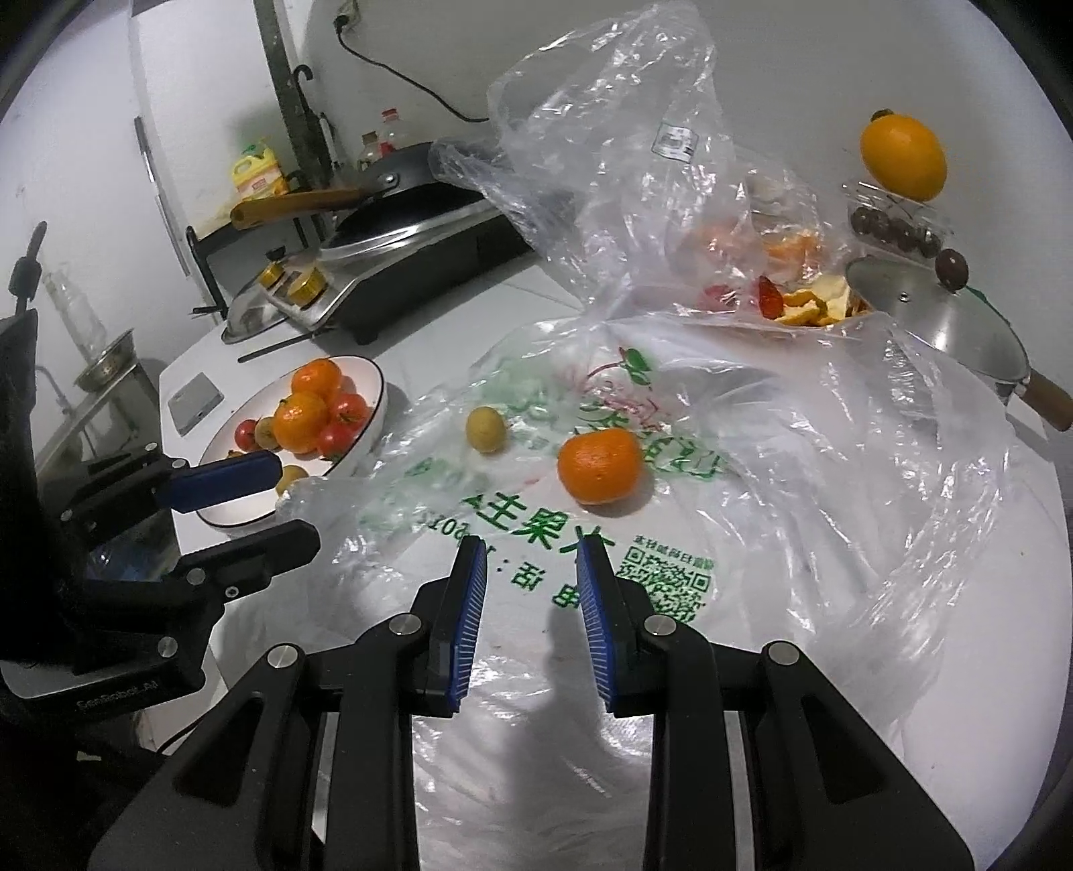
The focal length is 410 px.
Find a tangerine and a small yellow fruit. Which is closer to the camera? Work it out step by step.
Tangerine: at (599, 466), depth ≈ 18.3 cm
Small yellow fruit: at (487, 429), depth ≈ 23.5 cm
Depths: 18.3 < 23.5
Answer: tangerine
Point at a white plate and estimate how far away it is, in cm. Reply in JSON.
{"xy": [377, 396], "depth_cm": 27.2}
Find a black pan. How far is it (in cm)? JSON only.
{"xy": [416, 167], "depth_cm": 45.8}
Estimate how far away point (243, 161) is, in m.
0.756
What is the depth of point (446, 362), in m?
0.338
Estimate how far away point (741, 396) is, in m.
0.171
